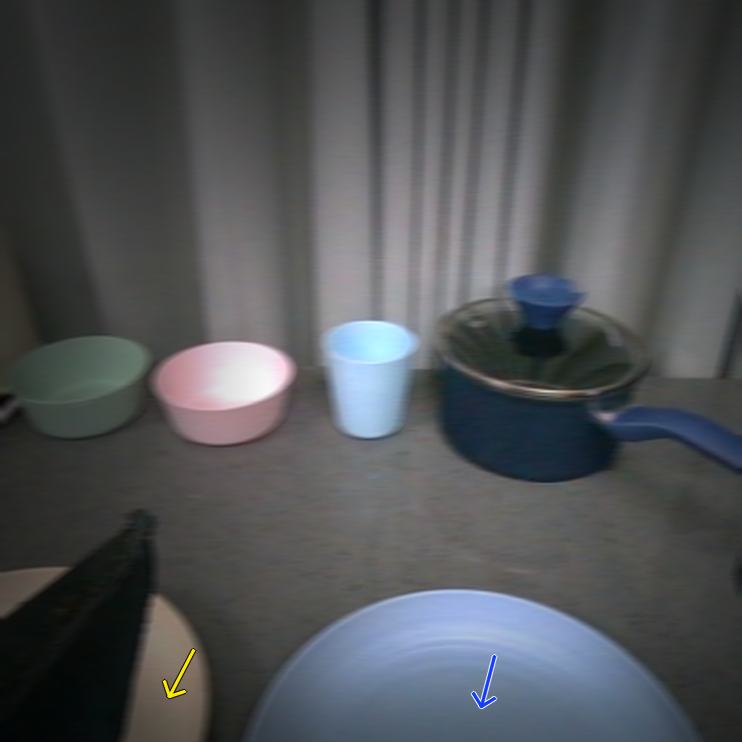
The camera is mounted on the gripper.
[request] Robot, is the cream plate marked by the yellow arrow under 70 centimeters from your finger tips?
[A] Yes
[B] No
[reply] A
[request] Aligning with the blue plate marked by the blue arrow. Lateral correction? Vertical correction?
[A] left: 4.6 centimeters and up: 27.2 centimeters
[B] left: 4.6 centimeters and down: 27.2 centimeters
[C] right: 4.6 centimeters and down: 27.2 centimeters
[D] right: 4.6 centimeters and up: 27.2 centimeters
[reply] C
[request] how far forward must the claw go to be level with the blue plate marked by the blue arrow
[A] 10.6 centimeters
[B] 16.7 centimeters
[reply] B
